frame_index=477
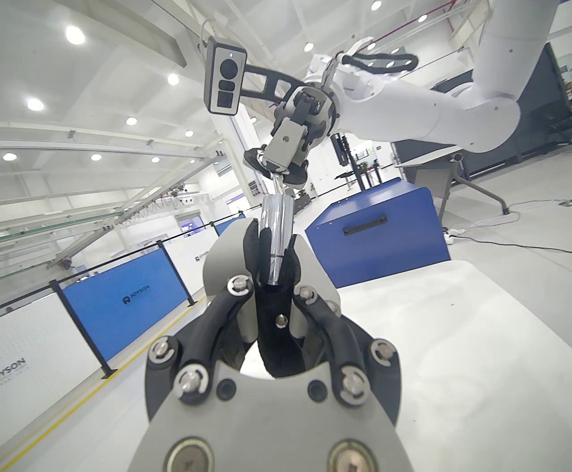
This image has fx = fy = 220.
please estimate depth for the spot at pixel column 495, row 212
1.975 m
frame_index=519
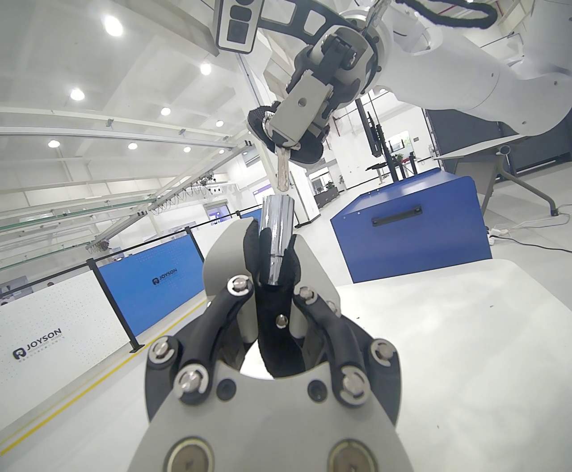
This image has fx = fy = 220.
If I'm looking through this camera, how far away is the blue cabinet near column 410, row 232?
0.636 m
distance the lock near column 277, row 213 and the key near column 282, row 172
0.037 m
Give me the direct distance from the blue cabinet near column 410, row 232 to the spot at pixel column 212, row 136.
6.622 m
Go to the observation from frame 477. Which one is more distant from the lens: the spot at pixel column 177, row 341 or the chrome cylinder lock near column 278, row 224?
The chrome cylinder lock near column 278, row 224
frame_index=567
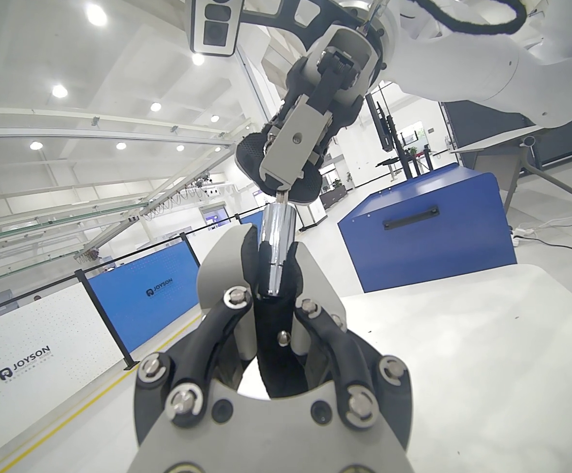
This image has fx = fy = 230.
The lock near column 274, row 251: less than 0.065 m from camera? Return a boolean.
False
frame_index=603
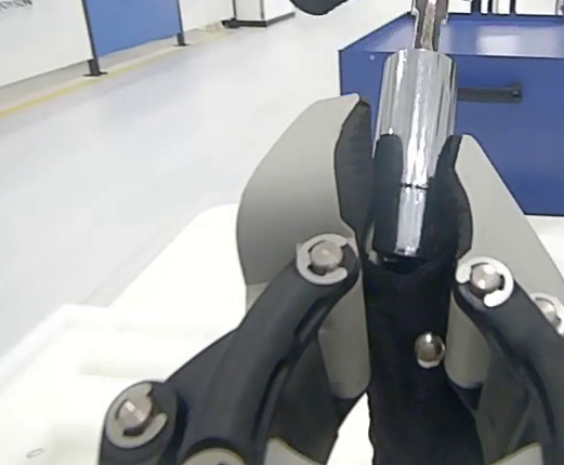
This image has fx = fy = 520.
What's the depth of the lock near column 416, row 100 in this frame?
0.117 m
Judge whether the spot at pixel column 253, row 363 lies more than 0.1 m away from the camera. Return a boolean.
False
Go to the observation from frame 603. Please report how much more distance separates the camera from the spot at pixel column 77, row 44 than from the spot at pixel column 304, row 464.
4.226 m
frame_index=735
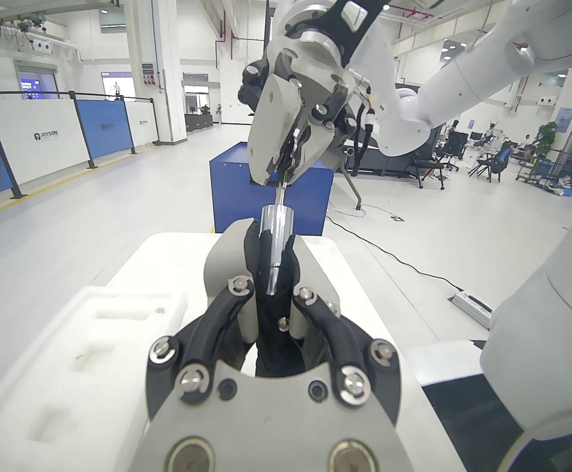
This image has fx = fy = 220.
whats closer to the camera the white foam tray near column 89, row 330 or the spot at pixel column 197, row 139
The white foam tray near column 89, row 330
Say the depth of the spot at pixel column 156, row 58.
4.181 m
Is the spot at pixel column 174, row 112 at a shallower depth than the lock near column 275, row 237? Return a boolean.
False
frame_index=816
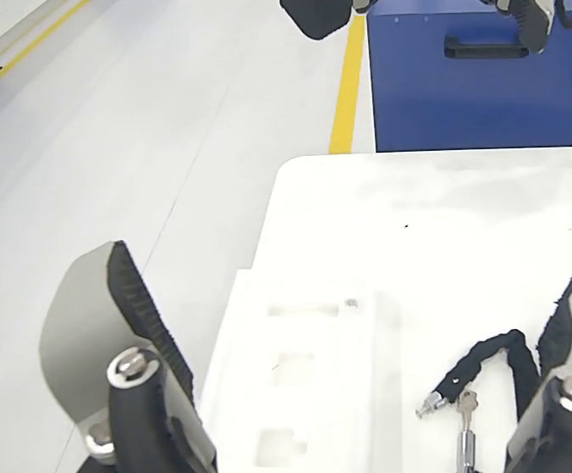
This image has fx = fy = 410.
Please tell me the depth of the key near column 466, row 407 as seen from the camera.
0.432 m
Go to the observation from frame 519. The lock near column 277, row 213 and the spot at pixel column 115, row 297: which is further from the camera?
The spot at pixel column 115, row 297
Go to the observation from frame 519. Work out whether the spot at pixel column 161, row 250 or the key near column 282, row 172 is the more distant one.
The spot at pixel column 161, row 250
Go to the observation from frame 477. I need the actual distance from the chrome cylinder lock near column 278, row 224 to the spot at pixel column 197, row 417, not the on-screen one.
0.090 m
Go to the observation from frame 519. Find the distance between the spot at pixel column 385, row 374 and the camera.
0.066 m
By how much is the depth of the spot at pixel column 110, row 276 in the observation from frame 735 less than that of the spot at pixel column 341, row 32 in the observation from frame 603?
4.019 m
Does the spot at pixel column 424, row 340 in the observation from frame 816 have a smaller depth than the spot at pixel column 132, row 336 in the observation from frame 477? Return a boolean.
True
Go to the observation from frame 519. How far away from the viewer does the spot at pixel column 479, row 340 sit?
0.321 m
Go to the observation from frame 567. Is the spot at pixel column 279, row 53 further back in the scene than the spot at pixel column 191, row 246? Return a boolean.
True
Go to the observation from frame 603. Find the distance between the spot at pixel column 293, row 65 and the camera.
4.379 m
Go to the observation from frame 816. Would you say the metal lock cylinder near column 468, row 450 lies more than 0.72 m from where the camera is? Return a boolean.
False
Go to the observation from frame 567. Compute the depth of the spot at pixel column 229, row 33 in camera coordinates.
0.168 m
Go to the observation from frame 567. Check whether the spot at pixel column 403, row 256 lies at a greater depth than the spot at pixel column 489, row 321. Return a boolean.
True
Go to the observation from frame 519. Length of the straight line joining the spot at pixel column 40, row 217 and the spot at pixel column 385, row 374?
6.904 m
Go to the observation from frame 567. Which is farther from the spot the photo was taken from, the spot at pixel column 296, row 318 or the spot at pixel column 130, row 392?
The spot at pixel column 130, row 392
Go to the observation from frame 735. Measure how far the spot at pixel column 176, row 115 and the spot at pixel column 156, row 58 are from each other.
1.182 m
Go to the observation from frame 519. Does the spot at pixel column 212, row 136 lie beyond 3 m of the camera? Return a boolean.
True
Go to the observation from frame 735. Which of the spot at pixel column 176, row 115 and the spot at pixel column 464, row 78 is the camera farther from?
The spot at pixel column 176, row 115
